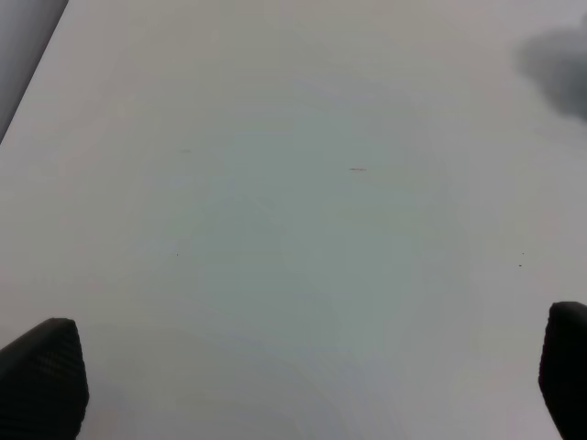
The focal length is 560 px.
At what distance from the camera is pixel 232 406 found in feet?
1.139

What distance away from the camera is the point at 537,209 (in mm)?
429

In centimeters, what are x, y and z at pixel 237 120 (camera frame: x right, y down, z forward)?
(-5.0, -8.4, 46.8)

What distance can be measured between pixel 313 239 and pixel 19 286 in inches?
8.08

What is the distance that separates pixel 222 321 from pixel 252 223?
79 mm

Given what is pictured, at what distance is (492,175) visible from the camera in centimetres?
44.5

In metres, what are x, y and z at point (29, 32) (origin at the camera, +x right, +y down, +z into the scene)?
(-0.241, -0.171, 0.511)

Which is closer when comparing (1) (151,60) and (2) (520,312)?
(2) (520,312)

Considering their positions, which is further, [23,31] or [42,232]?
[23,31]

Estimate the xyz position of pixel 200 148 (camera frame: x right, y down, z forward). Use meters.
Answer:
(-0.077, -0.058, 0.452)

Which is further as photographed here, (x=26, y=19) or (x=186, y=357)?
(x=26, y=19)

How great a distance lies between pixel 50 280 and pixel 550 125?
1.342 ft

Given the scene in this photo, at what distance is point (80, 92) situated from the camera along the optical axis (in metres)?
0.479

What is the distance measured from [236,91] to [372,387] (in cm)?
27.2

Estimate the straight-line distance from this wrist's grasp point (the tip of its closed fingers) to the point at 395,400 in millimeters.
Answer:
253

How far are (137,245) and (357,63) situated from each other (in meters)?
0.253

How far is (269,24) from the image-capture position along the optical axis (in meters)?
0.527

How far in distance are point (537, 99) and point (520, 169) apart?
0.079 meters

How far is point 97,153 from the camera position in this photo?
17.58 inches

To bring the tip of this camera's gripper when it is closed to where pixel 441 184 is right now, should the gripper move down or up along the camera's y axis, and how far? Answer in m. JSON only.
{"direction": "up", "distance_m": 0.056}

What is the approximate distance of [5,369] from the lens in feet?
0.305

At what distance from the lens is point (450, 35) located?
525 mm

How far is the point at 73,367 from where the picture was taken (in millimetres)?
115

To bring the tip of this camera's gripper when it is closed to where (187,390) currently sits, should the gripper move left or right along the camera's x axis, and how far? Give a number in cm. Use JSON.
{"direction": "left", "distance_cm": 7.2}

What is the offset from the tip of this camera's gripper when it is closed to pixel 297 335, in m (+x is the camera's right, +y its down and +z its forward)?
(-0.003, 0.048, 0.252)
